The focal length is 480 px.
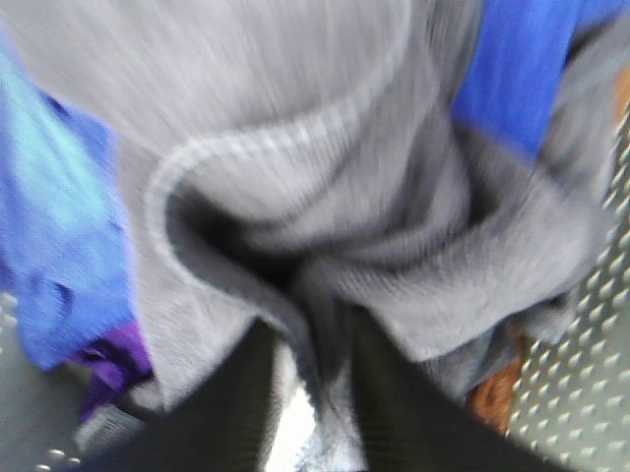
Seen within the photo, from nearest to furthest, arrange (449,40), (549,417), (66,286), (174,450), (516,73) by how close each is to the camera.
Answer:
(174,450), (449,40), (516,73), (549,417), (66,286)

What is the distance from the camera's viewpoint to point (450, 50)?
0.503ft

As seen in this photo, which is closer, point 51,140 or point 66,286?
point 51,140

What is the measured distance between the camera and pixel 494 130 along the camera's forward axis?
0.578ft

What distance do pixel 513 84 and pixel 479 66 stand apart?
0.56 inches

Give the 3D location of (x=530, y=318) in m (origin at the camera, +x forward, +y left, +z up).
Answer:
(0.201, -0.089, -0.043)

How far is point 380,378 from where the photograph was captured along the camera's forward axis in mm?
94

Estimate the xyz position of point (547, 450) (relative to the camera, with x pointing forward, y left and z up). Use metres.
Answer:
(0.064, -0.031, -0.031)

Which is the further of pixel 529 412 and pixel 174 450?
pixel 529 412

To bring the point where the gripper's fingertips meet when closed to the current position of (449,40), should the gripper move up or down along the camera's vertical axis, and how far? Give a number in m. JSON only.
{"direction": "up", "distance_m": 0.085}

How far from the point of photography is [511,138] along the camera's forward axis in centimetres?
17.7

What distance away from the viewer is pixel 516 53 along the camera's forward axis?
0.567 ft

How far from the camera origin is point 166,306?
0.559ft

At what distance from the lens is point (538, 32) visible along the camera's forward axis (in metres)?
0.173

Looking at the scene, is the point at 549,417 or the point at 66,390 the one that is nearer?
the point at 549,417

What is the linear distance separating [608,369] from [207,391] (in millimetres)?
154

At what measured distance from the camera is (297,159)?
0.106 m

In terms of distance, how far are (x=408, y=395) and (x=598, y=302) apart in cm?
13.9

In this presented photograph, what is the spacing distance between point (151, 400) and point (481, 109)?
0.206 metres

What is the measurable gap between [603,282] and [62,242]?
228mm

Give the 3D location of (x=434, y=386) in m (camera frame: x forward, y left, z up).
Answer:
(0.082, -0.020, -0.029)

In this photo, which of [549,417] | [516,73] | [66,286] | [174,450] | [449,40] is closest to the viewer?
[174,450]

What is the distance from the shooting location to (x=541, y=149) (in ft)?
0.628

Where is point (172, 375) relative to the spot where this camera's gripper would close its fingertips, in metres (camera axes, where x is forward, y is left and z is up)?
(0.056, 0.051, -0.026)

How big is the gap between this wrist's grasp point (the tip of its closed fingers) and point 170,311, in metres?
0.070

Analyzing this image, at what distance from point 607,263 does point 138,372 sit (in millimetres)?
230

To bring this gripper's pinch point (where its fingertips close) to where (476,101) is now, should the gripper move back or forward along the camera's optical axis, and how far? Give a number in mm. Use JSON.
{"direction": "forward", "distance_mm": 52}
